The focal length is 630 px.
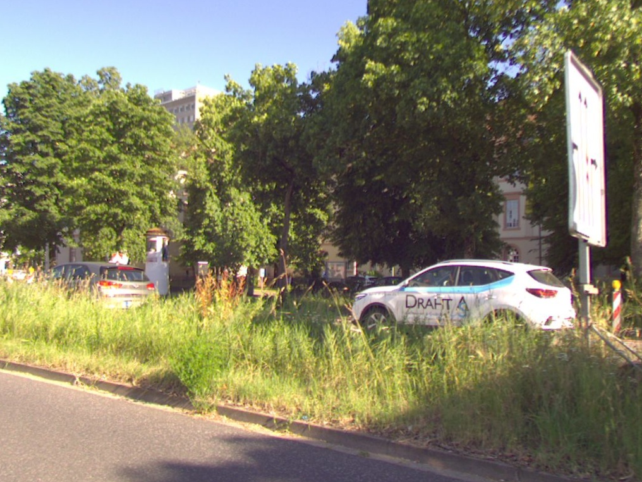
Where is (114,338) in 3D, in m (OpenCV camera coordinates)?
(-2.69, 1.22, 7.95)

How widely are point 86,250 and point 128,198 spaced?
63.2 feet

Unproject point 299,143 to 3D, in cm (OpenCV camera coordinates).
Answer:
(-88, -362, 2419)

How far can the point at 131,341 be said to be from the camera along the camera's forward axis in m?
7.97

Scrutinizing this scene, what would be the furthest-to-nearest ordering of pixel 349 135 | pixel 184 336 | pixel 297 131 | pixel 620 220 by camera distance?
pixel 620 220, pixel 297 131, pixel 349 135, pixel 184 336

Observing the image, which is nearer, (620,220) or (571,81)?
(571,81)

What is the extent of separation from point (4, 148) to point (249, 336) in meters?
48.7

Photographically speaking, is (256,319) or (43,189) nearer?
(256,319)

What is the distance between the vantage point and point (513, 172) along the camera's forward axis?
22.3 meters

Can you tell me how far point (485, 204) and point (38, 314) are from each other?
601 inches

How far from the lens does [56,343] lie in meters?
8.66

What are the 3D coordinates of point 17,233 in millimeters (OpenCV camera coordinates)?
(-22023, -509, 43817)

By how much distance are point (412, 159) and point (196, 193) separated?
37.4 m

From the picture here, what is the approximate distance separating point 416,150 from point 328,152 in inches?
132

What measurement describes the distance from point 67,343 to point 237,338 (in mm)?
2946

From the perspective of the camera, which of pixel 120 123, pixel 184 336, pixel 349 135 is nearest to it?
pixel 184 336

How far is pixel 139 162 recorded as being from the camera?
120 ft

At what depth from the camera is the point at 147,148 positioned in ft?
120

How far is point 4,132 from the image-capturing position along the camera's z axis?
46.2m

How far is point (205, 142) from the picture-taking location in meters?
58.8

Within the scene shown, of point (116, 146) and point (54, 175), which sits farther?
point (54, 175)

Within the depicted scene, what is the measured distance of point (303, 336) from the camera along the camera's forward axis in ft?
21.5

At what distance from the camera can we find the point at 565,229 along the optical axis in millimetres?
38586
